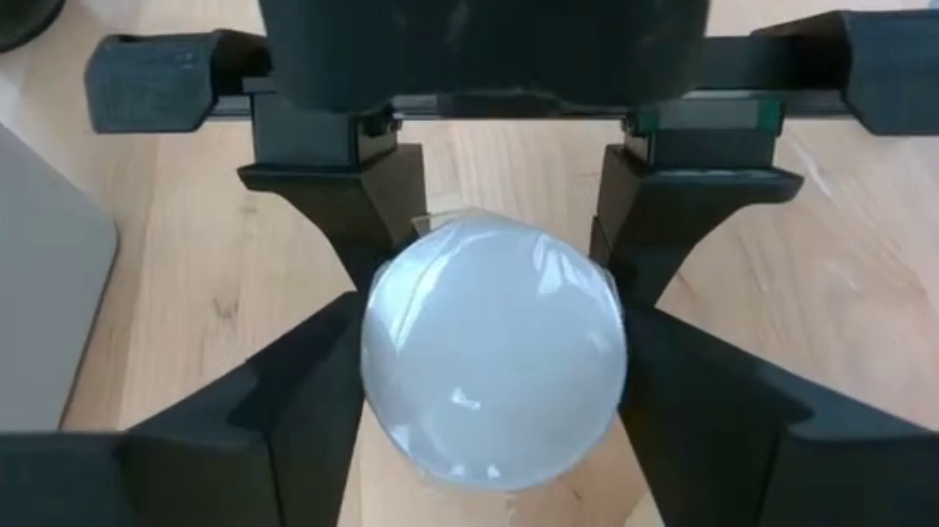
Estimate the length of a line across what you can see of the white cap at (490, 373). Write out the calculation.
True size ~ 4.4 cm
Endpoints: (468, 485), (520, 225)
Size in the image = sqrt((520 - 468)**2 + (485 - 225)**2) = 265 px
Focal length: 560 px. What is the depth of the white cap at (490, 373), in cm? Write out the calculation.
Depth = focal length * true size / size in the image = 560 * 4.4 / 265 = 9.3 cm
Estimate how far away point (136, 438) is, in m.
0.038
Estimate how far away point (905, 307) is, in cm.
17.2
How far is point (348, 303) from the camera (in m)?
0.100
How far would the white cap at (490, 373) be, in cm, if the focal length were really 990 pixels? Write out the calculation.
Depth = focal length * true size / size in the image = 990 * 4.4 / 265 = 16.4 cm
